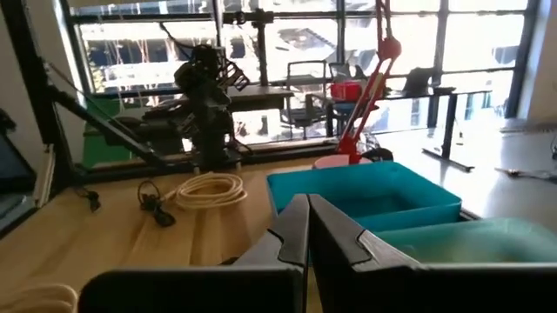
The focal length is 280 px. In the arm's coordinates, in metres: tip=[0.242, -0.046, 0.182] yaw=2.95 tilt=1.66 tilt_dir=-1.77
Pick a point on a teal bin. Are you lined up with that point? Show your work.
Teal bin: pixel (498, 240)
Going straight down, the gripper lands: below the picture
Offset right in the picture ≈ 0.237 m
Offset up in the picture ≈ 0.193 m
Picture right, in the arm's axes = (cos(yaw), sin(yaw)) = (cos(2.95), sin(2.95)) = (-0.982, 0.190)
Picture up, in the arm's axes = (-sin(yaw), cos(yaw)) = (-0.190, -0.982)
Move = offset right × picture right + offset up × picture up = 0.237 × (-0.982, 0.190) + 0.193 × (-0.190, -0.982) = (-0.269, -0.144) m
Target = tip + move = (0.242, -0.046) + (-0.269, -0.144) = (-0.027, -0.190) m
Length of the move = √((-0.269)² + (-0.144)²) = 0.305 m
Lined up (within 0.02 m)? 0.305 ≥ 0.02, so no
